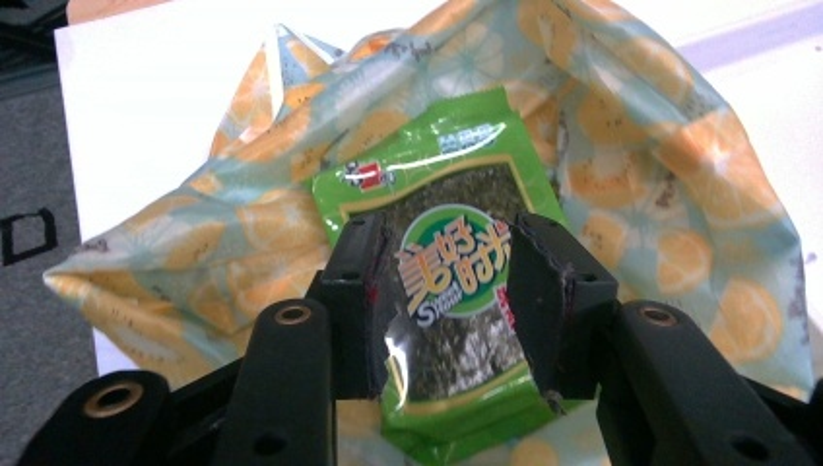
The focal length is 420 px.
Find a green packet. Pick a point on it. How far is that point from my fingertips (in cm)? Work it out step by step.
Where the fingertips would meet: at (447, 261), depth ≈ 11.4 cm
Green packet: at (453, 175), depth ≈ 20.1 cm
Ahead = object depth - fingertip depth = 20.1 - 11.4 = 8.7 cm
Right of the fingertips ≈ 1.0 cm
Down from the fingertips ≈ -3.5 cm
Straight-line distance = √(ahead² + right² + down²) = √(8.7² + 1.0² + (-3.5)²) = 9.4 cm
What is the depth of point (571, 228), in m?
0.196
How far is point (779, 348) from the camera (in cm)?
14.3
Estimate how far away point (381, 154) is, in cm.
20.3
